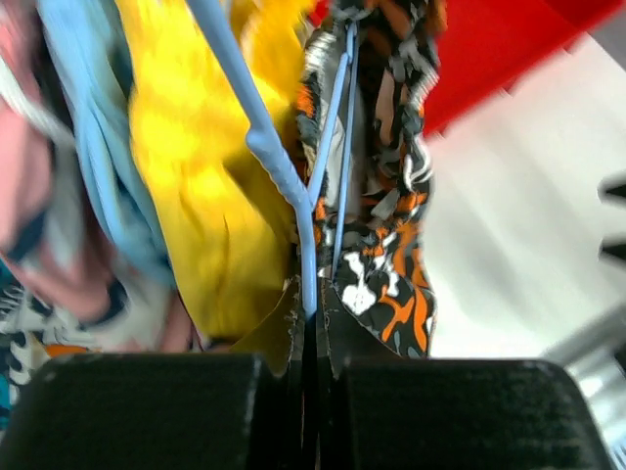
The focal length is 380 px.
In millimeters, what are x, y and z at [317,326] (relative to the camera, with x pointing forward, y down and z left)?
(95, 22, 0)

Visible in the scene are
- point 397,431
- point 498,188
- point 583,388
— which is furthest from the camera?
point 498,188

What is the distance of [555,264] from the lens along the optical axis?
0.55 metres

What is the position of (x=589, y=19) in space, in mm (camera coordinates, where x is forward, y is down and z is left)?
(622, -359, -448)

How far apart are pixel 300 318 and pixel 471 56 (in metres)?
0.71

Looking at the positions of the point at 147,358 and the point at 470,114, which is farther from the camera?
the point at 470,114

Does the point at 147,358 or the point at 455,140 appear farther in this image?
the point at 455,140

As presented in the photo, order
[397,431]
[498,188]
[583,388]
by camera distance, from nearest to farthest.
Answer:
[397,431]
[583,388]
[498,188]

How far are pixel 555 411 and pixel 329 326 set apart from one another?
0.211 ft

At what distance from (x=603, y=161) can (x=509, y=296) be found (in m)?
0.28

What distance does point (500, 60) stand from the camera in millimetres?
655

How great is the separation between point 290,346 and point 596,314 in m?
0.61

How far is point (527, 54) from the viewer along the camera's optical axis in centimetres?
65.9

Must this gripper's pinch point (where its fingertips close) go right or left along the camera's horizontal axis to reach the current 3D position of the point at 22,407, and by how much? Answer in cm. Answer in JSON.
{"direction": "left", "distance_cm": 2.2}

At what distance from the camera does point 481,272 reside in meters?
0.55

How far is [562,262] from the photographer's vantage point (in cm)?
55.2

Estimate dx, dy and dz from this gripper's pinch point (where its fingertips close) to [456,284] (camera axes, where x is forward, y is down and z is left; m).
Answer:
(0.393, 0.048, -0.201)

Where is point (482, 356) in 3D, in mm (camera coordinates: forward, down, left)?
(516, 161, -226)

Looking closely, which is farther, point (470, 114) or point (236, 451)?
point (470, 114)

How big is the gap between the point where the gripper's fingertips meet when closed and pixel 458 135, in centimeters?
54.6

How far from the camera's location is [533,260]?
0.55 m

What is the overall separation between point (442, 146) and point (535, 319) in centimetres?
28.9

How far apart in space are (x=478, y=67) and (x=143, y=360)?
74.8cm

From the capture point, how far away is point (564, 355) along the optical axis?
1.682 feet

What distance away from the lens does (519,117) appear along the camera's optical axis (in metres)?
0.62

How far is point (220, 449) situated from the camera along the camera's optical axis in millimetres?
29

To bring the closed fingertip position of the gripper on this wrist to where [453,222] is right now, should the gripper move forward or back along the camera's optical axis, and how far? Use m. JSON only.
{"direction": "forward", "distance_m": 0.419}
